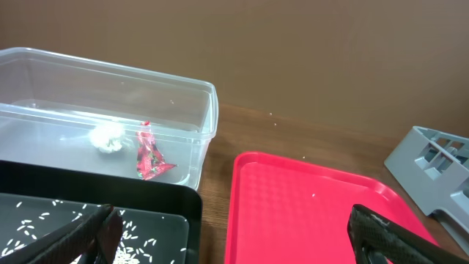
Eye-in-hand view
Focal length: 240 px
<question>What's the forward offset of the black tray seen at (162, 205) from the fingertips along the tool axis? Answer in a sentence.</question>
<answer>Ignoring sideways offset, the black tray seen at (162, 205) is ahead of the fingertips along the gripper's pointing direction by 145 millimetres.</answer>
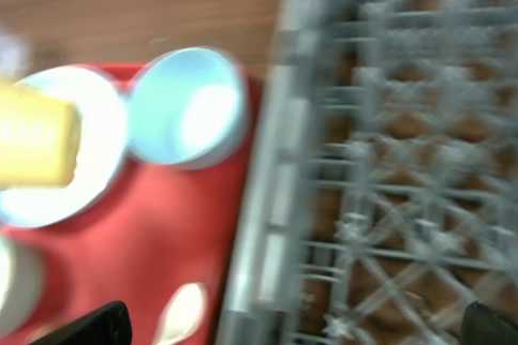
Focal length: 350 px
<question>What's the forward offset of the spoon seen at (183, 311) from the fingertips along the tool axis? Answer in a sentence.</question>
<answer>Ignoring sideways offset, the spoon seen at (183, 311) is ahead of the fingertips along the gripper's pointing direction by 156 millimetres.</answer>
